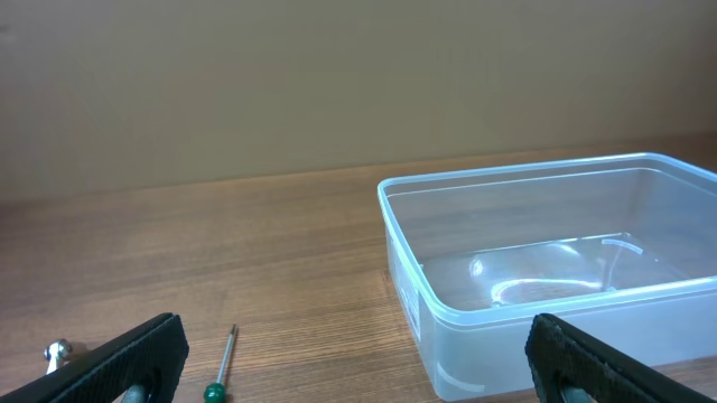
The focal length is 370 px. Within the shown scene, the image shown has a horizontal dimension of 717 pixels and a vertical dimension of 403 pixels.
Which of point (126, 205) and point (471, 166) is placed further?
point (471, 166)

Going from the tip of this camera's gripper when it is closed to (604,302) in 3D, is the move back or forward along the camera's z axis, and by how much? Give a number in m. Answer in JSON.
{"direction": "forward", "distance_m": 0.109}

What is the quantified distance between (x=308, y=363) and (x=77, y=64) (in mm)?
515

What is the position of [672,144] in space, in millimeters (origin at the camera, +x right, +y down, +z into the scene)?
(585, -108, 671)

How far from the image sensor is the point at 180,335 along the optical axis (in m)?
0.094

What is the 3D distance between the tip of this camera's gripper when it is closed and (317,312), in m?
0.253

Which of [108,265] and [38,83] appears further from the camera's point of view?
[38,83]

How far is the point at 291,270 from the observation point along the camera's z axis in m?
0.390

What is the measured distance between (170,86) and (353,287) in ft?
1.323

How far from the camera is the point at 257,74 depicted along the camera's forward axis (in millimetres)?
538

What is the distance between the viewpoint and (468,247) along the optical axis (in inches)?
14.86

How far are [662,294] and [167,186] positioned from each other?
0.624 m

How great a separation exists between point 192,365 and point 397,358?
0.165m

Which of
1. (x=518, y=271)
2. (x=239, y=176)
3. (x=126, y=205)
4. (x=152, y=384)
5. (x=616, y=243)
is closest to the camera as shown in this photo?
(x=152, y=384)

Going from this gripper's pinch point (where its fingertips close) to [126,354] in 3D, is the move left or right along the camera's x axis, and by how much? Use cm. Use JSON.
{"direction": "left", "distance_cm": 4.6}

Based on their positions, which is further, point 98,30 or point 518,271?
point 98,30

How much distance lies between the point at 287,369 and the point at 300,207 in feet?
0.855

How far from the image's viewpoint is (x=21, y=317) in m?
0.344

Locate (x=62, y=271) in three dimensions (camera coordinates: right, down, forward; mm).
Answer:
(-334, 77, 405)

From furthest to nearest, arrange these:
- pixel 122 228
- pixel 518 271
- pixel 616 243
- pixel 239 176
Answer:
1. pixel 239 176
2. pixel 122 228
3. pixel 616 243
4. pixel 518 271

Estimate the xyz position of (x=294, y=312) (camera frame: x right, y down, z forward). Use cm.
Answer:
(-6.0, 10.2, 33.6)

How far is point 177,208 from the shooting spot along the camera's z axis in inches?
20.57

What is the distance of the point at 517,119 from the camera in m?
0.645

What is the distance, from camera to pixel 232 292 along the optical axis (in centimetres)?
36.4

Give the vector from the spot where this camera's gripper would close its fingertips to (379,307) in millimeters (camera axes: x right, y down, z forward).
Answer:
(19, 64, 244)

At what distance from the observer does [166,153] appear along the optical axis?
22.44 inches

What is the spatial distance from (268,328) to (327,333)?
54 millimetres
